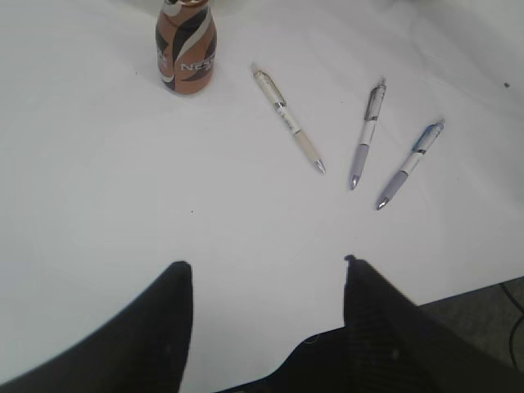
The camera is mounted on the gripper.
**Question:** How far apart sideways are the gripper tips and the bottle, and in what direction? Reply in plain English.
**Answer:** Around 6.9 cm left.

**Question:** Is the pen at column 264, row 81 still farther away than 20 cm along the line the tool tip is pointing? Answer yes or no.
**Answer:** Yes.

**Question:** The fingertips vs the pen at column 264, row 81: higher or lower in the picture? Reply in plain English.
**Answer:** The fingertips are lower in the picture.

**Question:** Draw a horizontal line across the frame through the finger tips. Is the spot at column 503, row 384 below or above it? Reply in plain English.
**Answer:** The spot at column 503, row 384 appears below the finger tips in the frame.

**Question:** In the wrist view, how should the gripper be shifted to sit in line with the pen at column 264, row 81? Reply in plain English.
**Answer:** Shift 0.2 cm left and 1.6 cm up.

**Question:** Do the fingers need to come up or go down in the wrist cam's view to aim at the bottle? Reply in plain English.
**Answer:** Shift up, then it points at the bottle.

